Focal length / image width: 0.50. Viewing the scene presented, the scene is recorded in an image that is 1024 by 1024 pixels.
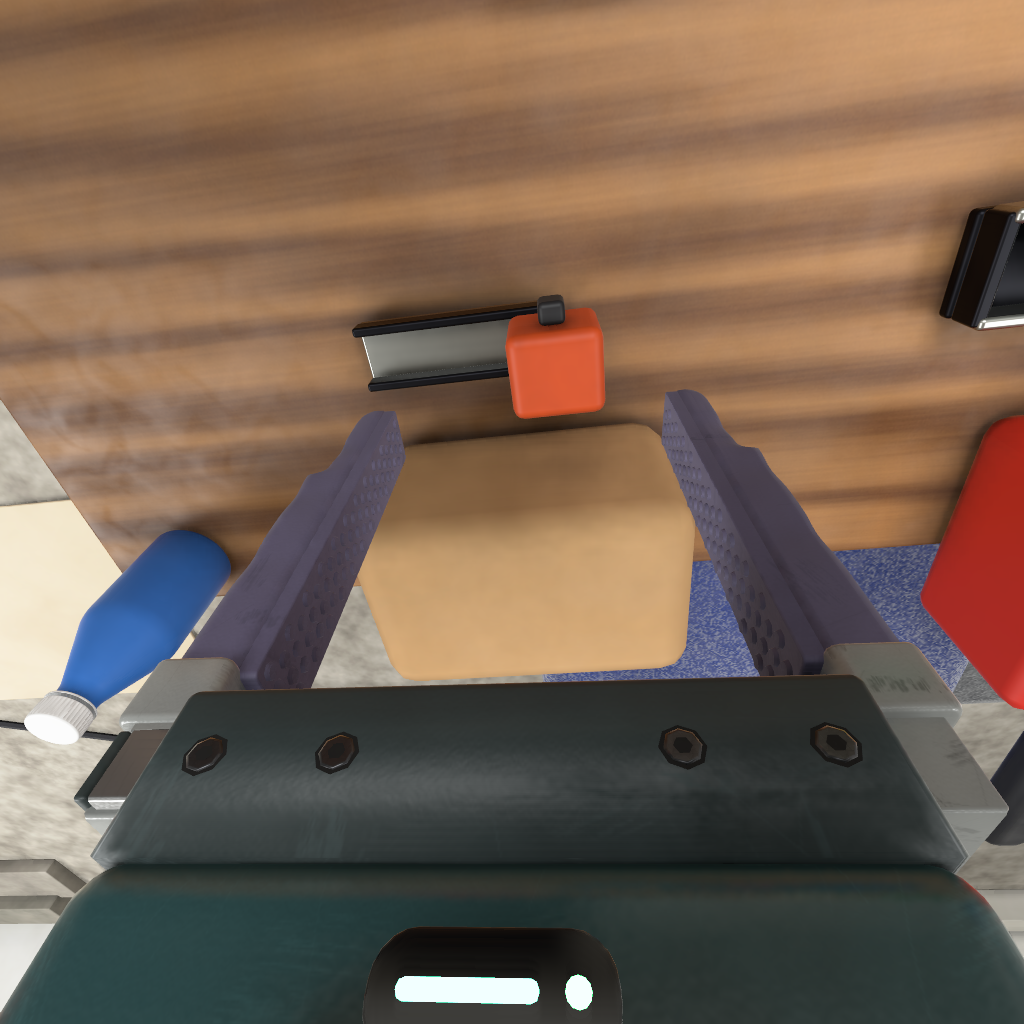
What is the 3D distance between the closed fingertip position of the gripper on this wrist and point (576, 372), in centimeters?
12.1

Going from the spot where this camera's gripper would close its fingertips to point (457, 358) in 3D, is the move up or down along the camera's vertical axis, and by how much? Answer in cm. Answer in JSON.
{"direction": "up", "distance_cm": 7.5}

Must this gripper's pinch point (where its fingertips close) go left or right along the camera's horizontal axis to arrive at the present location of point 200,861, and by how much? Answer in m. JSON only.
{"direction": "left", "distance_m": 0.035}

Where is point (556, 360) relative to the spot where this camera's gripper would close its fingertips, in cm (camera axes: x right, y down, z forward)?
(1.7, -5.0, 10.6)

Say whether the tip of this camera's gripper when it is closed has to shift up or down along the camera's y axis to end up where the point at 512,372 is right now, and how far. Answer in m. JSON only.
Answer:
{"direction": "up", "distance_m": 0.046}

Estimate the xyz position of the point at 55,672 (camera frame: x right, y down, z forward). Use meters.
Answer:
(-1.491, 0.524, 1.748)

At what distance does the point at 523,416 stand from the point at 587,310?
68 millimetres

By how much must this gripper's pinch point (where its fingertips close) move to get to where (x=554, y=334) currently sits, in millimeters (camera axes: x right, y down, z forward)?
(16, -62, 101)

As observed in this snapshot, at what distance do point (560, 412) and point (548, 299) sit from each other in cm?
5.7

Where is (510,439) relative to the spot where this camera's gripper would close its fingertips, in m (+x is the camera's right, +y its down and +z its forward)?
(-0.006, -0.024, 0.206)

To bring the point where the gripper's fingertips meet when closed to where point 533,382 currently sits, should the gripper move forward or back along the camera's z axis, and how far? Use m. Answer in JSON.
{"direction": "forward", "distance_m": 0.113}

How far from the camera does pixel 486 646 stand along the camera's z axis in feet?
1.09

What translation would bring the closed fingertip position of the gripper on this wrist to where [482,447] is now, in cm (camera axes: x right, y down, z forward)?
(-2.6, -1.8, 20.1)

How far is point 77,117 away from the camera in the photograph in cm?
29.5

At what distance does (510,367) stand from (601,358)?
0.153 ft

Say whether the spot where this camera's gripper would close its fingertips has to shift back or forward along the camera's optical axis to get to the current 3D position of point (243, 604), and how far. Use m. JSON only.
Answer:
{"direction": "back", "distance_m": 0.071}

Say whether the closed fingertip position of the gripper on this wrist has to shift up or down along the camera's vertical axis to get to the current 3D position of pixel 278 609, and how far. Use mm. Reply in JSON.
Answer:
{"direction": "down", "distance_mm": 44}

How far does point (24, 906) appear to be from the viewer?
2.65 meters

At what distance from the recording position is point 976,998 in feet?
0.12

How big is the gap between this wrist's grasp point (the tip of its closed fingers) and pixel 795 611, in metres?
0.10
